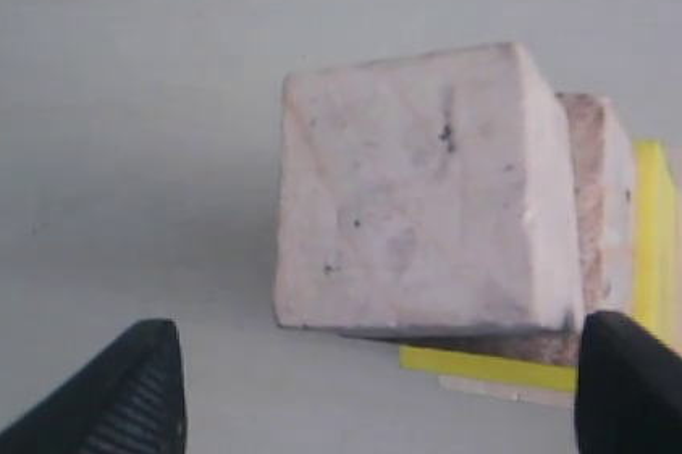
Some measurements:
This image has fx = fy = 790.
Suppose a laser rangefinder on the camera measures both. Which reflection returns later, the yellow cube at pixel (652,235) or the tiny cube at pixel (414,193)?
the yellow cube

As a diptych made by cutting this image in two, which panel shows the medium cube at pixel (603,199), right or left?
right

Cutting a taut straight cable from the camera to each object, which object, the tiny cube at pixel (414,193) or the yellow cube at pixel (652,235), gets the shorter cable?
the tiny cube

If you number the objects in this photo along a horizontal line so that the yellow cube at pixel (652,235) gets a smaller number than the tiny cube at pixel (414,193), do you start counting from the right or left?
right

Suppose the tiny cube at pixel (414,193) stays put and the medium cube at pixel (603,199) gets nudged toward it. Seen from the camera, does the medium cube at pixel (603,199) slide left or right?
left

